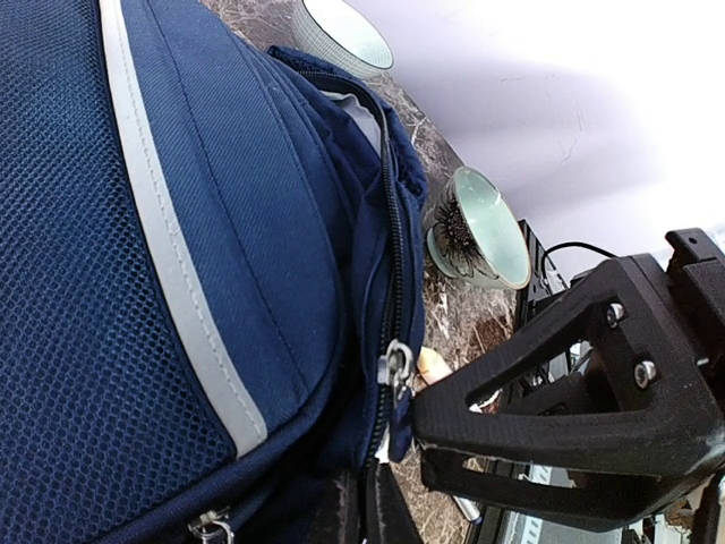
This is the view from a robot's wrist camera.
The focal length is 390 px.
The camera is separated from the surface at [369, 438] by 3.5 in.
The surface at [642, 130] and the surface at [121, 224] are 24.9 in apart.
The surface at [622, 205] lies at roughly 20.4 in from the camera.
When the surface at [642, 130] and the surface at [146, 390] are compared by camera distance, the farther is the surface at [642, 130].
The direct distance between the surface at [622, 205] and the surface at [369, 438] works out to 24.7 in.
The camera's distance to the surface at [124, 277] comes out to 3.1 in.
